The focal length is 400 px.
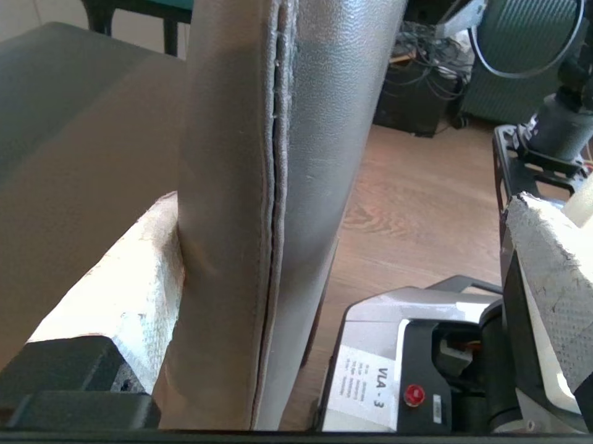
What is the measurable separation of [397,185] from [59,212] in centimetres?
122.3

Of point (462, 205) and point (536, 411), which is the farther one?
point (462, 205)

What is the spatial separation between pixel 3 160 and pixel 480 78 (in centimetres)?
166.5

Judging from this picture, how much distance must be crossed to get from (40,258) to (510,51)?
5.596ft

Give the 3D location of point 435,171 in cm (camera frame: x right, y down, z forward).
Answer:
(53.1, -19.2, 151.8)

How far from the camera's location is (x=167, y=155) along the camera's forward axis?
38.2cm

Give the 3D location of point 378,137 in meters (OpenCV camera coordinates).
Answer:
(0.332, -0.342, 1.631)

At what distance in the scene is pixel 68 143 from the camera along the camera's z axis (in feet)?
1.212

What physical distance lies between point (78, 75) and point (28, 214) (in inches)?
8.64

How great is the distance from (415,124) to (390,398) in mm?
1317

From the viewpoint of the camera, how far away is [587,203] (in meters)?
0.361

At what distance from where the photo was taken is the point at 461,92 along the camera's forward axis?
158.0 centimetres

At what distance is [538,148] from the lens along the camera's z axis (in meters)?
0.578

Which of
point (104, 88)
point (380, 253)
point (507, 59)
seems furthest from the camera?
point (507, 59)

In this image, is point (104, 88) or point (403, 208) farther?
point (403, 208)

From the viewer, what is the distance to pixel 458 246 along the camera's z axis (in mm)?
1218

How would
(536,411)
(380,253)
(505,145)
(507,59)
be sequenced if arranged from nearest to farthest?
(536,411) < (505,145) < (380,253) < (507,59)

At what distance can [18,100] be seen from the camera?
15.82 inches

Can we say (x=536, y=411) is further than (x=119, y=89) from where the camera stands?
No

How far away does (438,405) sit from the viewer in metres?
0.559

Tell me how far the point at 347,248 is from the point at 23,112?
2.864ft

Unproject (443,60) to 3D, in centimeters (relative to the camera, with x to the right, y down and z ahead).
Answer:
(56.8, -62.3, 153.3)

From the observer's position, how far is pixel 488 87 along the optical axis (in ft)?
5.264
